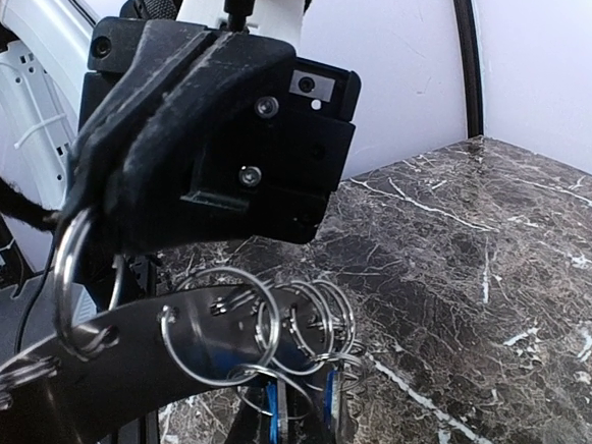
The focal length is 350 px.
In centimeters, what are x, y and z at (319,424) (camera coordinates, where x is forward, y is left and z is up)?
(7.0, -0.6, -4.6)

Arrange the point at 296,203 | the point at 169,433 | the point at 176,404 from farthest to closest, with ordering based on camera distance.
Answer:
the point at 176,404 → the point at 169,433 → the point at 296,203

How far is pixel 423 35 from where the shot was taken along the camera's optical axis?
624 millimetres

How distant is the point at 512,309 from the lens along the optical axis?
0.930 ft

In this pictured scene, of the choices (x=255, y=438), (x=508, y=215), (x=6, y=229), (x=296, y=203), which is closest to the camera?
(x=255, y=438)

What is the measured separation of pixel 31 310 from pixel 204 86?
22.22 inches

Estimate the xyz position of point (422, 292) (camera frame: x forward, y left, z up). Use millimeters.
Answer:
(336, -129, -72)

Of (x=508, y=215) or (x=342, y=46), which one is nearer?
(x=508, y=215)

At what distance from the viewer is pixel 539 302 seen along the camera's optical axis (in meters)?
0.278

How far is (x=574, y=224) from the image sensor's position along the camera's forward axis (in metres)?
0.359

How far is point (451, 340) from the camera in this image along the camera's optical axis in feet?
0.899

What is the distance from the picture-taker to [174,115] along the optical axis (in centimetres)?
5.2

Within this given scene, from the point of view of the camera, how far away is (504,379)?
225 millimetres

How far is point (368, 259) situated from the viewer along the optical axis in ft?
1.323

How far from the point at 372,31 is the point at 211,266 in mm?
513

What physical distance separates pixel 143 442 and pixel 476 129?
84.1 cm

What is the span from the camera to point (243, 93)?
74mm

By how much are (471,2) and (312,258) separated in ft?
2.154

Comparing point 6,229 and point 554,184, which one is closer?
point 554,184

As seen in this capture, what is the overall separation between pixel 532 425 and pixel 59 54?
17.59 inches

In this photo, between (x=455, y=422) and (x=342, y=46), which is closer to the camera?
(x=455, y=422)

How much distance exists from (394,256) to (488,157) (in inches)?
13.80

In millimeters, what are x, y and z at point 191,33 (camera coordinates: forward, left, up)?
(85, 29, 53)
